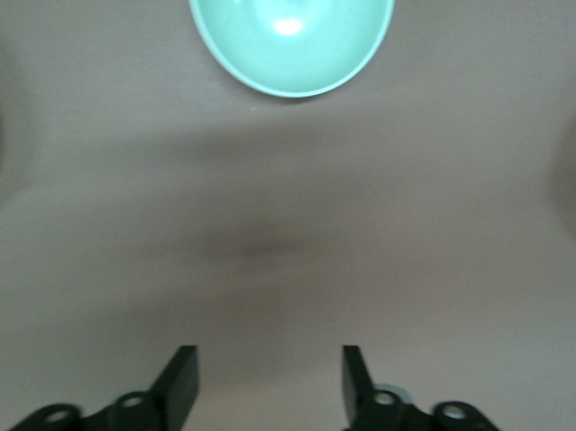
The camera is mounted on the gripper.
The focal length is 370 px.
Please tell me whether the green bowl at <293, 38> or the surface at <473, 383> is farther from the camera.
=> I'd go with the surface at <473, 383>.
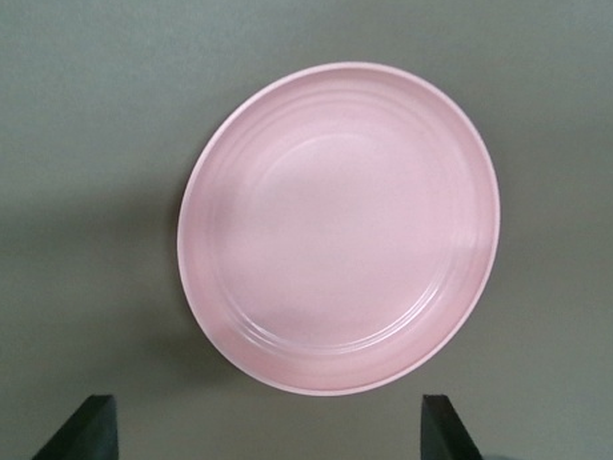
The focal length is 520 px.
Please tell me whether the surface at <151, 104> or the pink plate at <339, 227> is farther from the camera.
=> I'd go with the pink plate at <339, 227>.
